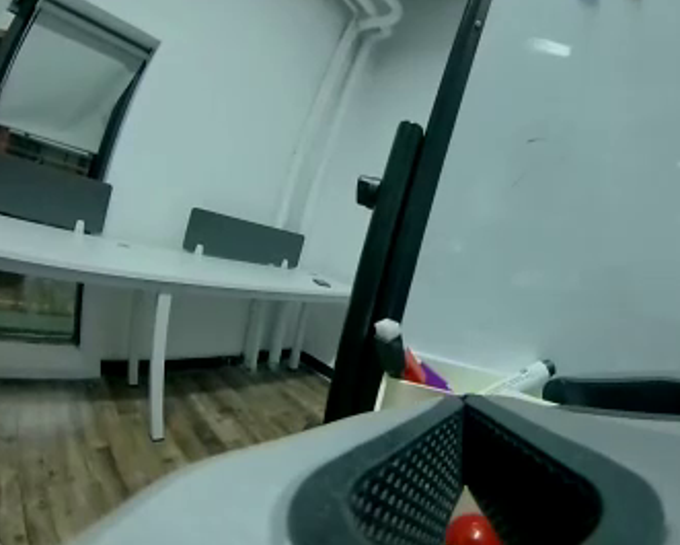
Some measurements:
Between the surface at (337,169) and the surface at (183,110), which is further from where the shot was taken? The surface at (337,169).
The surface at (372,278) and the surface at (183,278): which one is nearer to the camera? Pretty sure it's the surface at (372,278).
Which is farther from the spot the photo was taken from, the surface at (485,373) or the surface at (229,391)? It's the surface at (229,391).
